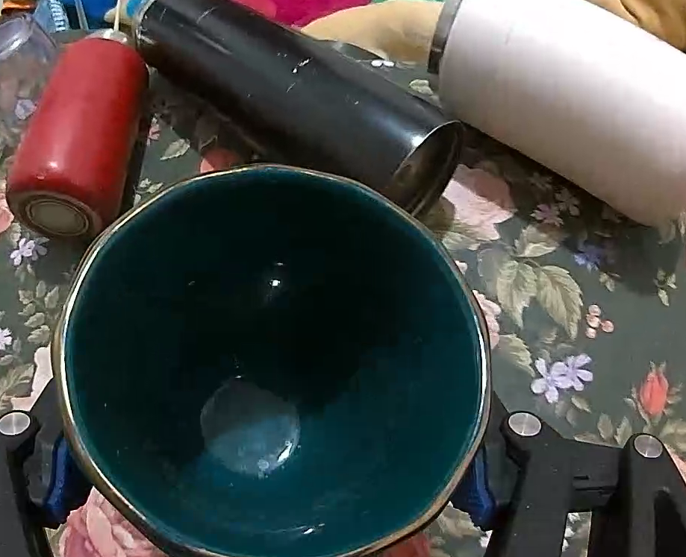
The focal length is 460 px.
Question: In the actual world, pixel [436, 210] is how far from the dark teal cup at [272, 371]?
Answer: roughly 11.6 cm

Question: In the actual world, pixel [525, 7] is how far from pixel [103, 174]?
Answer: roughly 20.1 cm

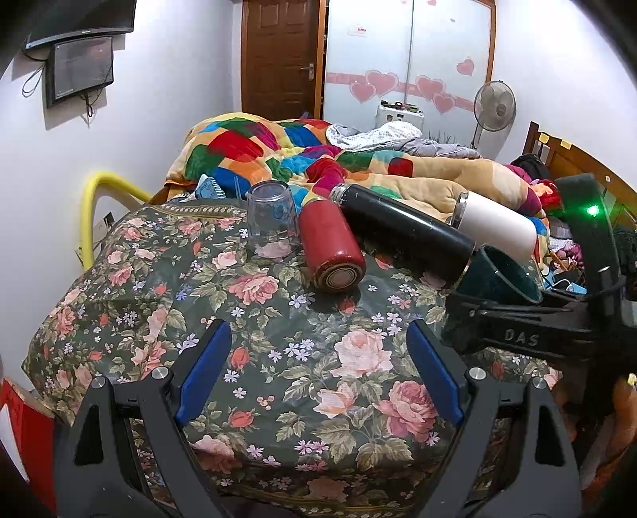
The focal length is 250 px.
Question: In the actual world, the floral tablecloth at [302, 358] is how far from the red flask at [330, 243]?
Answer: roughly 11.7 cm

Question: In the actual world, the fan at [495, 106] is how far from pixel [204, 311]?
Answer: roughly 198.1 cm

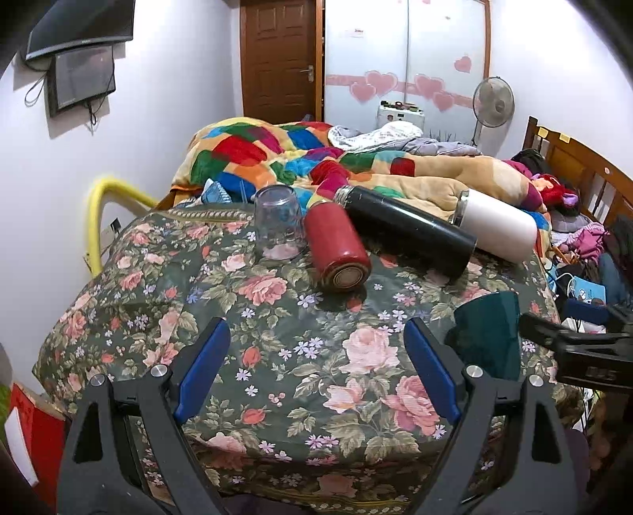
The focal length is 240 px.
Question: In the actual world, the quilt at [277, 155] is how far from the black flask at [404, 234]?
Answer: roughly 62.6 cm

Question: In the actual world, pixel [151, 119] is how far from the white flask at [495, 226]?
Answer: roughly 173.4 cm

